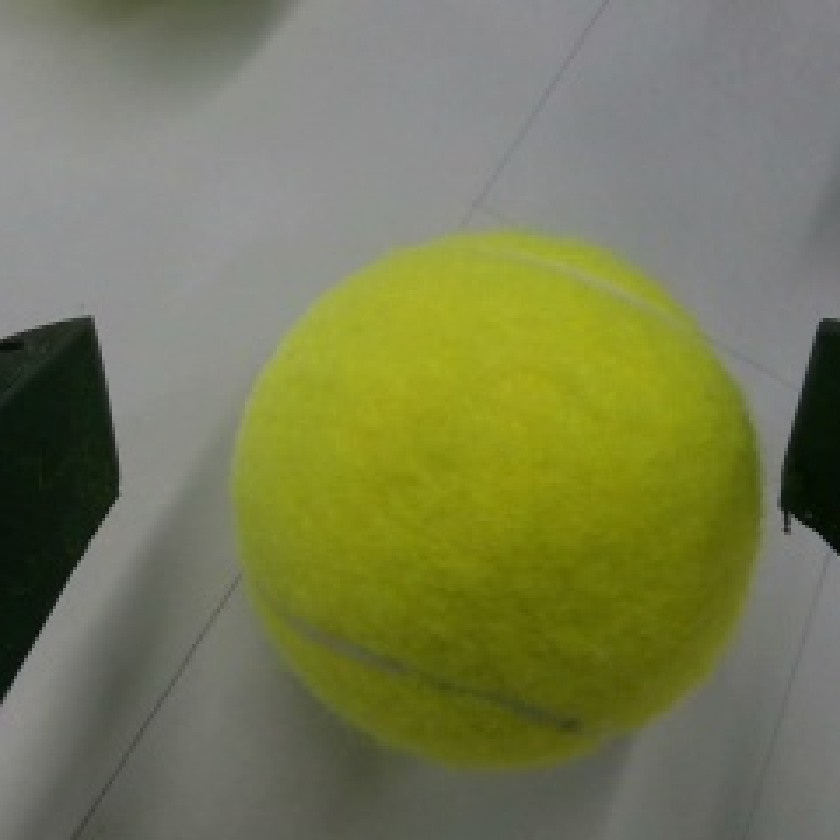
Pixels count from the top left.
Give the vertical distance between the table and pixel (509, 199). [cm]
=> 0.0
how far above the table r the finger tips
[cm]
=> 3.0
